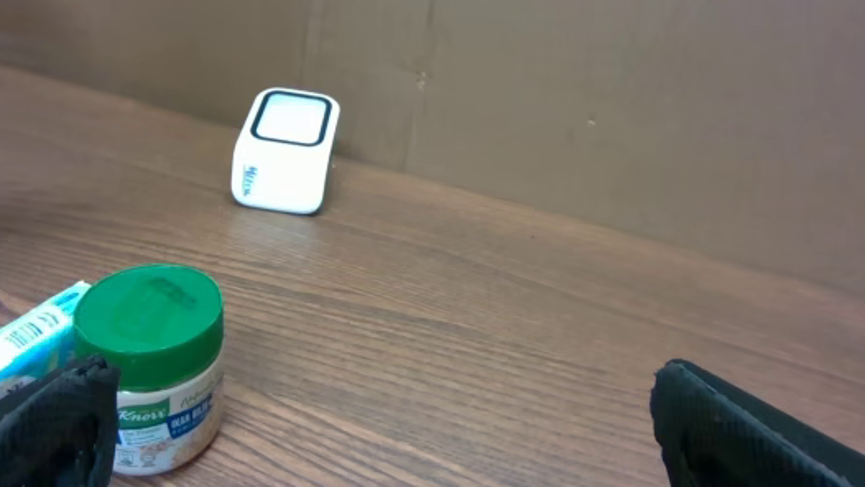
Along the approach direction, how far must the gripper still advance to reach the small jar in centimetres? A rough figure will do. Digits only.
13
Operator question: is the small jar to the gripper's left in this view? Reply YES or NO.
YES
